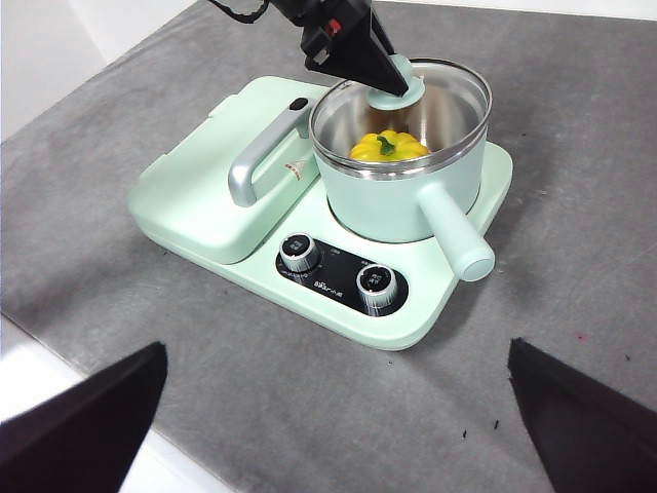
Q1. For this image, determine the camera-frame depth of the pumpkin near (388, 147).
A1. Estimated at 39.3 centimetres.

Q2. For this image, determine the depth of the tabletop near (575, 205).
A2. Estimated at 48.5 centimetres.

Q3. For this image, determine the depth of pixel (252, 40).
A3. Estimated at 86.2 centimetres.

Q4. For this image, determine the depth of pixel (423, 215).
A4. Estimated at 39.5 centimetres.

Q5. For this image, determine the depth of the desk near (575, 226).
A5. Estimated at 46.9 centimetres.

